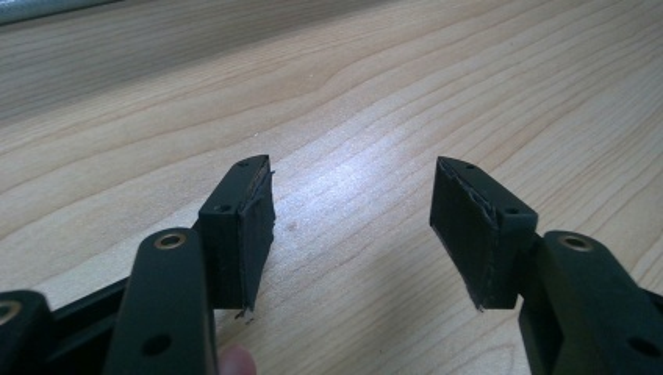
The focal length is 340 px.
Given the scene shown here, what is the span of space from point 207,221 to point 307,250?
0.163ft

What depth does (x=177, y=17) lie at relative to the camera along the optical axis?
14.7 centimetres

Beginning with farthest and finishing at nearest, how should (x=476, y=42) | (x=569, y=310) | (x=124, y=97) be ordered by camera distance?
(x=476, y=42) > (x=124, y=97) > (x=569, y=310)

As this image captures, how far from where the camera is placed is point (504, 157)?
0.500ft

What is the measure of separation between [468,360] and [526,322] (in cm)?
4.8

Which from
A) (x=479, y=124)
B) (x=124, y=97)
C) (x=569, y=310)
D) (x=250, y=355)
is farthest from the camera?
(x=479, y=124)

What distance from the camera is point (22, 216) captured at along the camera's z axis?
102 mm

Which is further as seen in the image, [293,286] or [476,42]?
[476,42]

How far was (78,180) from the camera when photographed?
11.0 cm

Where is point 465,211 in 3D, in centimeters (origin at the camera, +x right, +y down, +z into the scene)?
(3.4, 0.6, 8.6)

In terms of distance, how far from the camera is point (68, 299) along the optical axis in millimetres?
96

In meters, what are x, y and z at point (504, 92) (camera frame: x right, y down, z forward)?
(0.087, -0.048, 0.171)

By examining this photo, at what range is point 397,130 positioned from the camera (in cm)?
14.6

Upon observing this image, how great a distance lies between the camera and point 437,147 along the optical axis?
147 mm

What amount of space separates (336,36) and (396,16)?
0.129 feet

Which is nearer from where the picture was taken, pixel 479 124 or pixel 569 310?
pixel 569 310

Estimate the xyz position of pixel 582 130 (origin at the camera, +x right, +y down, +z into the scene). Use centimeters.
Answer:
(12.7, -2.9, 17.1)

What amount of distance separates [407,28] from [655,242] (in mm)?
152

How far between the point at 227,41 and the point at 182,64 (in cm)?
2.3

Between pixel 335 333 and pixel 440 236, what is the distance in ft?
0.147

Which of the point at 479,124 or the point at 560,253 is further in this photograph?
the point at 479,124

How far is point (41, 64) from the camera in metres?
0.124

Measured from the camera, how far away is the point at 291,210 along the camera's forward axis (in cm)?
12.1
